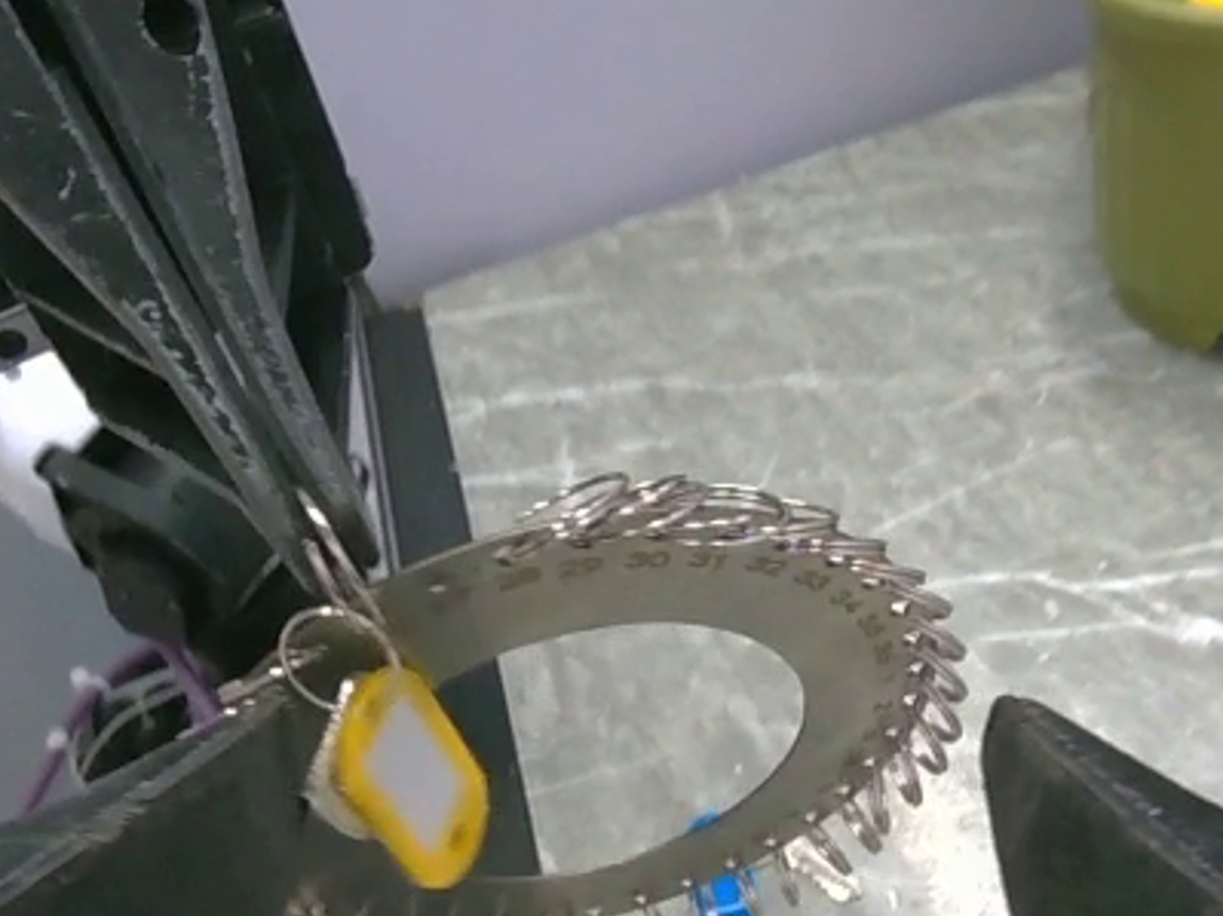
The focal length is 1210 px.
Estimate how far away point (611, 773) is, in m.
0.46
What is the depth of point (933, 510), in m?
0.52
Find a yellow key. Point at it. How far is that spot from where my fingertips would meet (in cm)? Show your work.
Where the fingertips would meet: at (638, 725), depth ≈ 14.9 cm
Yellow key: at (403, 773), depth ≈ 18.3 cm
Ahead = object depth - fingertip depth = 18.3 - 14.9 = 3.4 cm
Right of the fingertips ≈ -3.7 cm
Down from the fingertips ≈ 1.2 cm
Total distance = √(ahead² + right² + down²) = √(3.4² + (-3.7)² + 1.2²) = 5.2 cm
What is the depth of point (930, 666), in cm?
21.3
